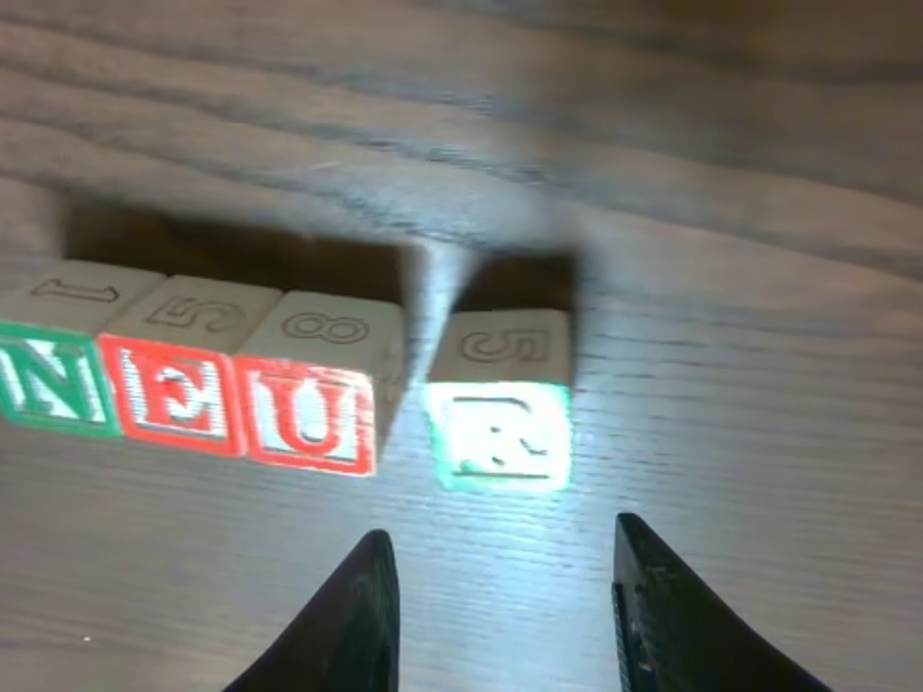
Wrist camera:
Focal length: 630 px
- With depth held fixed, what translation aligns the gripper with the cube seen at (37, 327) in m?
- To point right at the cube seen at (37, 327), I need to shift 0.096m to the left and 0.019m up.
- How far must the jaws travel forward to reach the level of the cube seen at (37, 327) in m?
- In the pointing direction, the distance still to close between the jaws and the cube seen at (37, 327) is 0.049m.
